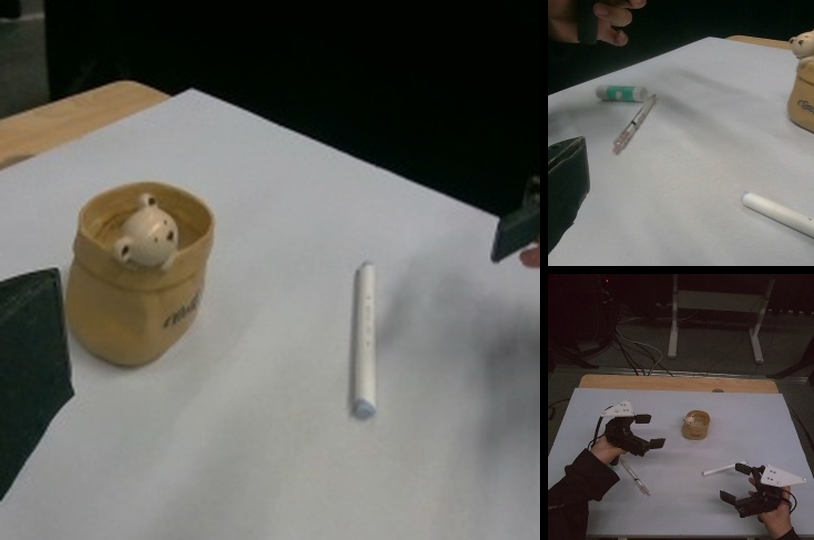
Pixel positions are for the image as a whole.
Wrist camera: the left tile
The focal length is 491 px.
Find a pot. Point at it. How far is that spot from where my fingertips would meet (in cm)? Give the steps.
Where the fingertips would meet: at (302, 303), depth ~ 11.4 cm
Pot: at (135, 275), depth ~ 24.2 cm
Ahead = object depth - fingertip depth = 24.2 - 11.4 = 12.8 cm
Right of the fingertips ~ -7.1 cm
Down from the fingertips ~ -0.5 cm
Total distance = sqrt(ahead**2 + right**2 + down**2) = sqrt(12.8**2 + (-7.1)**2 + (-0.5)**2) = 14.6 cm
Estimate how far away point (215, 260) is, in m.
0.375
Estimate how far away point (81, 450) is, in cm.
24.1
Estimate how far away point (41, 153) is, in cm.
43.2
